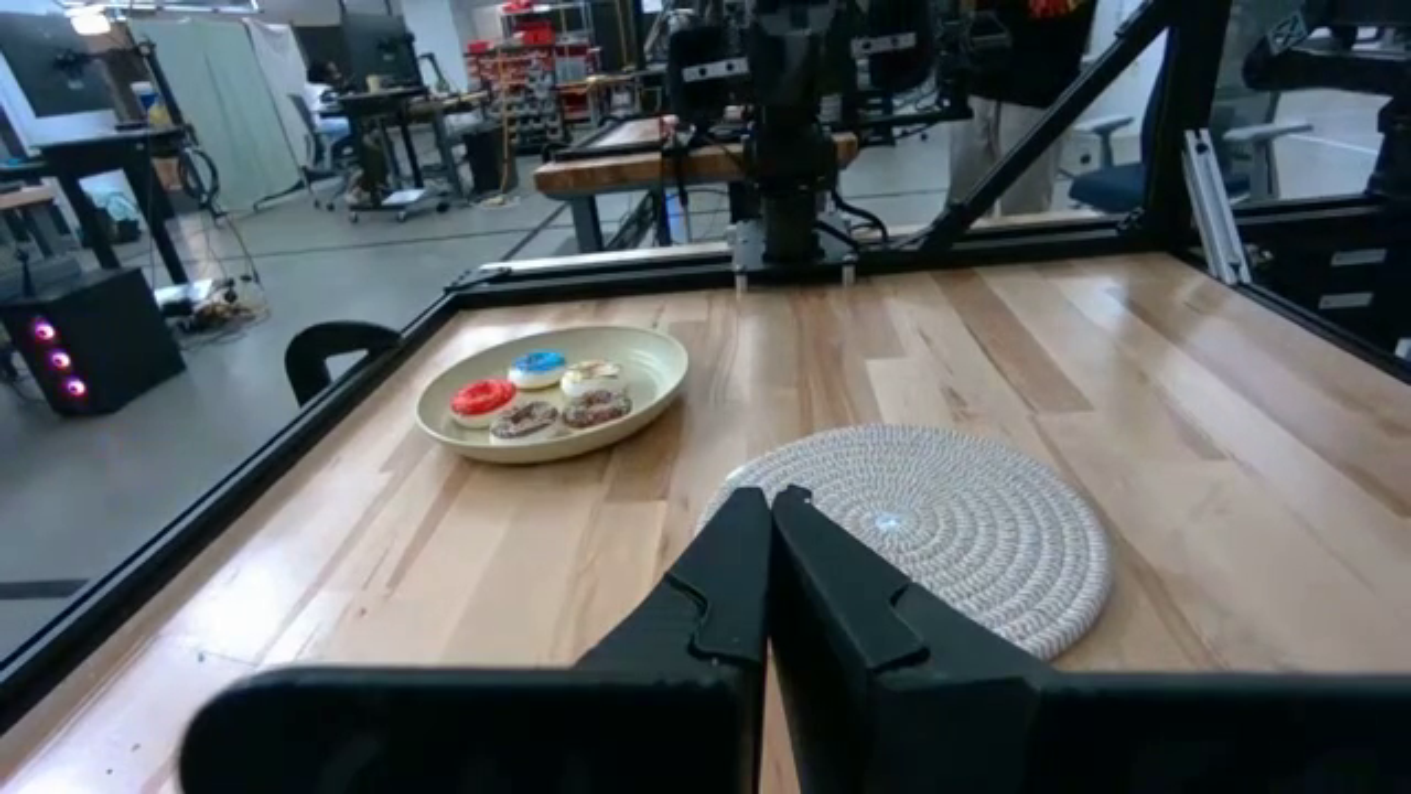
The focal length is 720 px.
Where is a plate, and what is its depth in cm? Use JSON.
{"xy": [653, 360], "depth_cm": 57.6}
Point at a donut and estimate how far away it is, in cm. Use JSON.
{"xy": [600, 406], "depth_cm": 50.6}
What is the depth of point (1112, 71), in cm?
66.6
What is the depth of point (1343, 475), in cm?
37.7
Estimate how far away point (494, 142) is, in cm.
483.6
